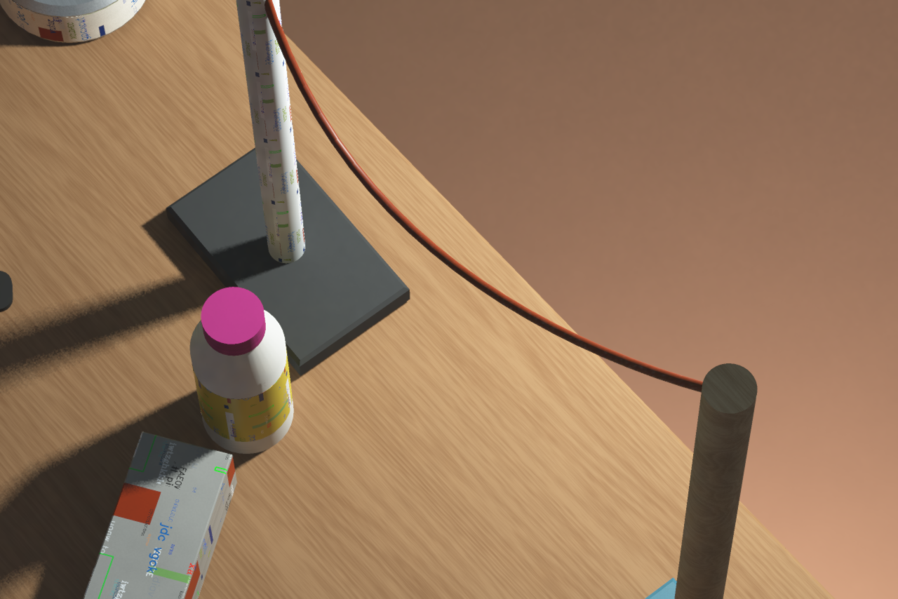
1. Please tell me the depth of point column 329, row 289 as seen from the camera.
a. 1.7 ft
b. 3.1 ft
c. 5.7 ft
c
2. What's the range from the camera to the bottle near column 241, row 372?
a. 3.7 ft
b. 5.4 ft
c. 2.5 ft
b
3. I need to know which of point column 403, row 75 and point column 337, row 341 is farther from the camera.
a. point column 337, row 341
b. point column 403, row 75
b
